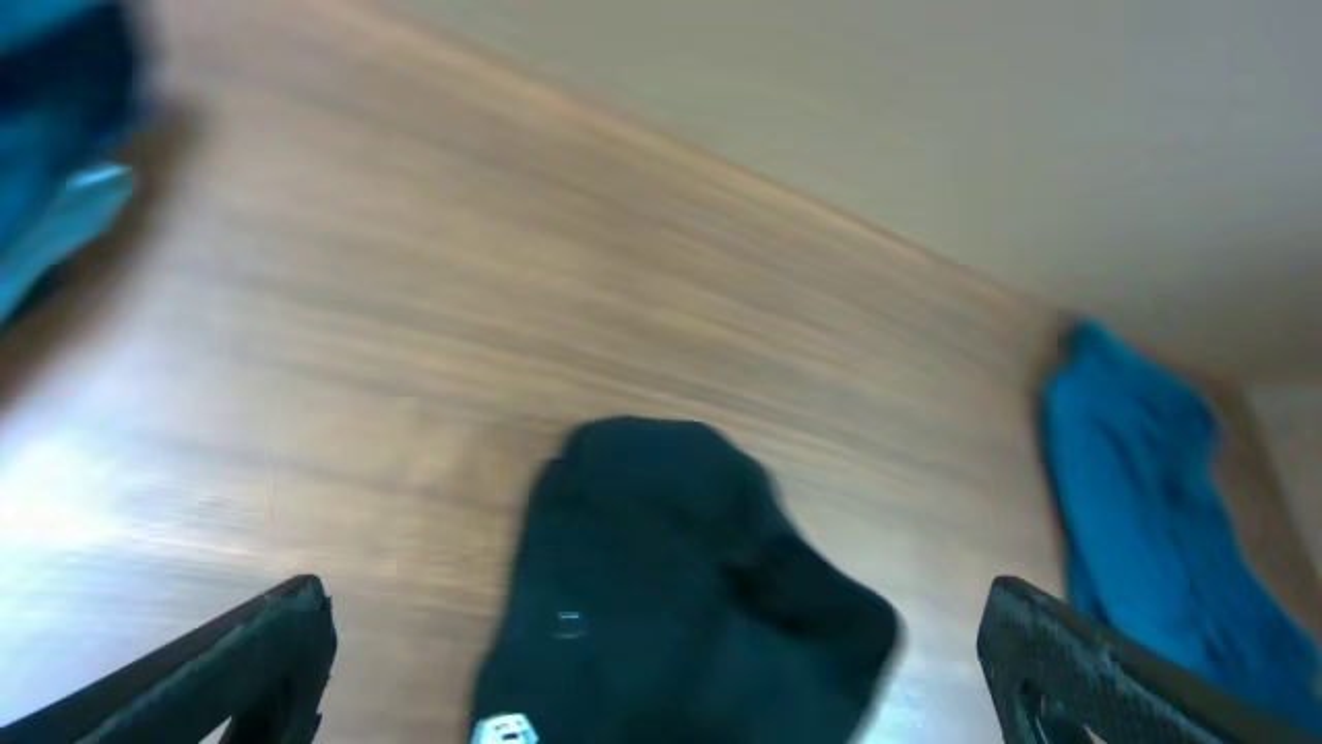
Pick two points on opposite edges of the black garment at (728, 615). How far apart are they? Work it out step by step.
Actual size ≈ 19.5 cm
Opposite edges: (518, 553), (883, 661)
Size in pixels = √((883 - 518)² + (661 - 553)²) = 381 px
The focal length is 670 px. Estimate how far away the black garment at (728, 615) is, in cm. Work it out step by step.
Distance from the camera = focal length × actual size / size in pixels = 670 × 19.5 / 381 = 34.3 cm
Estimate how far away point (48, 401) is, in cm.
29.7
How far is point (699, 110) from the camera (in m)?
0.527
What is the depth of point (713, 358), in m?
0.478
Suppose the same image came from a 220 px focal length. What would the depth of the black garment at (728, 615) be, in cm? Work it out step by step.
Distance from the camera = focal length × actual size / size in pixels = 220 × 19.5 / 381 = 11.3 cm
